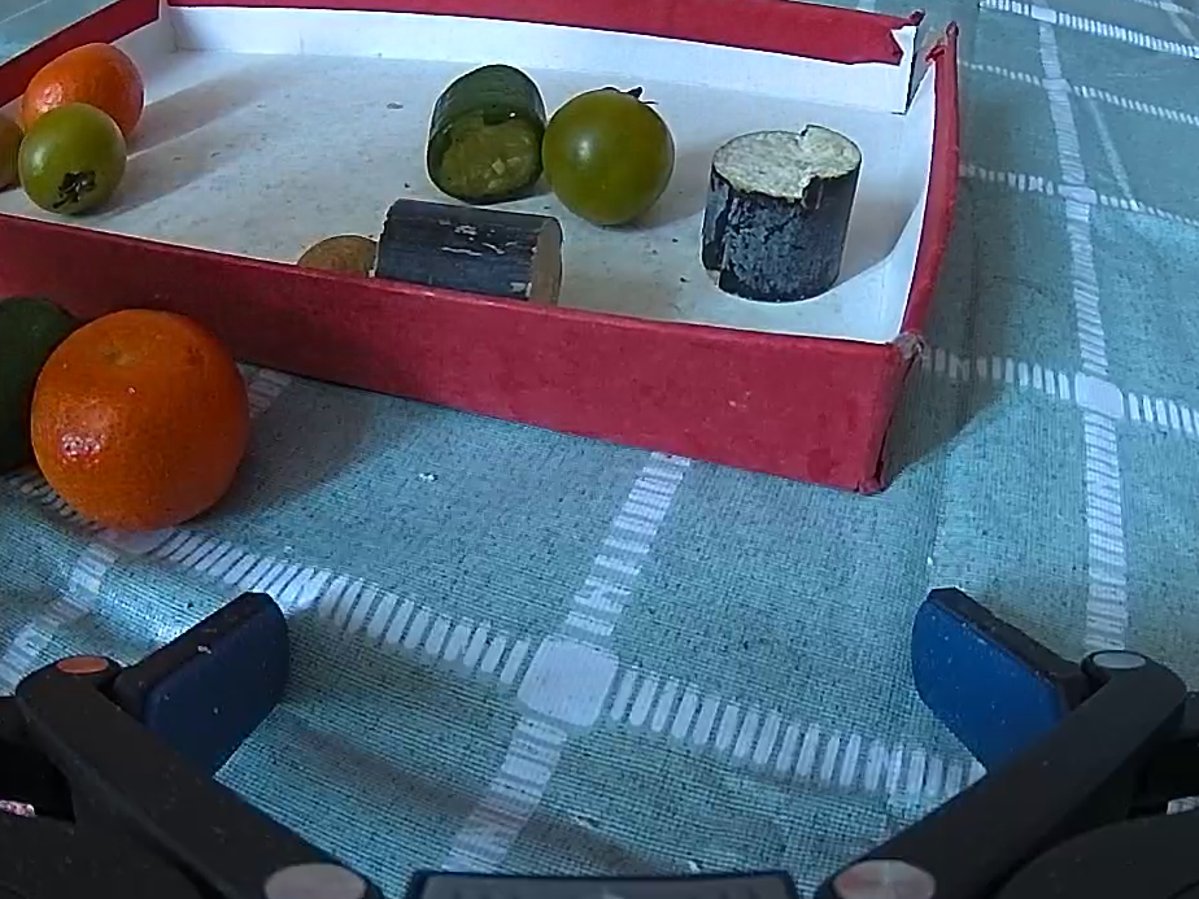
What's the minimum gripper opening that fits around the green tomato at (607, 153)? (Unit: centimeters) 3.4 centimeters
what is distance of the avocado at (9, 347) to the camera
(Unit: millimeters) 177 millimeters
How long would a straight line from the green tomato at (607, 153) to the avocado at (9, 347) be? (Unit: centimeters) 14.9 centimeters
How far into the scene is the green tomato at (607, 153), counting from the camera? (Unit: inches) 9.5 inches
